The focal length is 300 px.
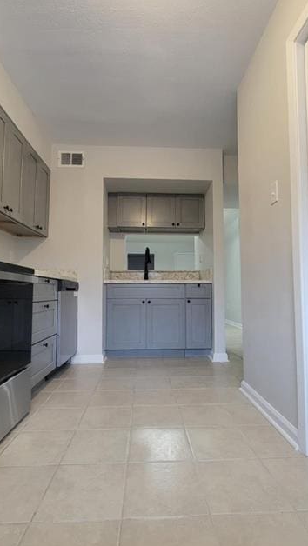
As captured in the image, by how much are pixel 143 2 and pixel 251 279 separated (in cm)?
175

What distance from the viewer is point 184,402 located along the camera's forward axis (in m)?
1.98

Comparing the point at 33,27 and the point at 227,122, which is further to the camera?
the point at 227,122

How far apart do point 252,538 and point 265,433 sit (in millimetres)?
723

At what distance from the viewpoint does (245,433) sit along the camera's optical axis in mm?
1510

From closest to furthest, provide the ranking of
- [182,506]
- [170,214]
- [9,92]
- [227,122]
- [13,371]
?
[182,506]
[13,371]
[9,92]
[227,122]
[170,214]

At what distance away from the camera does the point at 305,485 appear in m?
1.08

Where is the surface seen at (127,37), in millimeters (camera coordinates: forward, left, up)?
(1909, 166, 1496)

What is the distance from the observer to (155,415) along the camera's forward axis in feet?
5.77

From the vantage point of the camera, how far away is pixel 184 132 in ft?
10.0

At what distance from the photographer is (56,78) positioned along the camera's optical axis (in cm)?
230

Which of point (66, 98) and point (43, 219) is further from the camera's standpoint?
point (43, 219)

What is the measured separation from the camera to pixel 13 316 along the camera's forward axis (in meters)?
1.66

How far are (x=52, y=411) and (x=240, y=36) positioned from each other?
2.63 meters

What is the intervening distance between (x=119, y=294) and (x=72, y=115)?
1.85 meters

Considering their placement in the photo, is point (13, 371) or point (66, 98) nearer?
point (13, 371)

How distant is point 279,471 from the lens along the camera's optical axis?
1168 mm

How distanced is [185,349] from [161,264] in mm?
1263

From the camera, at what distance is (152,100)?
8.31 feet

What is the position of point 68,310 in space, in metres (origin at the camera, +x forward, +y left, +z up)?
(2.89, 0.83, -0.37)

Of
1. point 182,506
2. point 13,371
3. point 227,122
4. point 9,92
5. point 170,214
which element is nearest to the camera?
point 182,506

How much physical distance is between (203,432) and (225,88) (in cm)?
247

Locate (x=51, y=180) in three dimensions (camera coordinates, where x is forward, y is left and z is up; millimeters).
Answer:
(3293, 1114, 1012)
